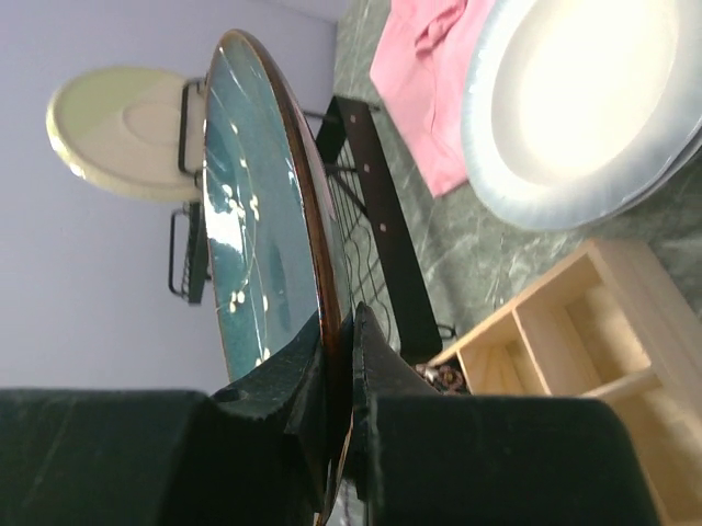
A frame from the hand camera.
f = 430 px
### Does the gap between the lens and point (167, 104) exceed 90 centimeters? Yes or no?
no

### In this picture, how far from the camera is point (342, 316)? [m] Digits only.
0.113

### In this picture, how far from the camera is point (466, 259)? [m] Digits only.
0.446

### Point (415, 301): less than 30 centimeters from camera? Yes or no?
no

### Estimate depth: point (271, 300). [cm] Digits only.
23.3

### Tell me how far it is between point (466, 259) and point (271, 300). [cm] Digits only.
26.7

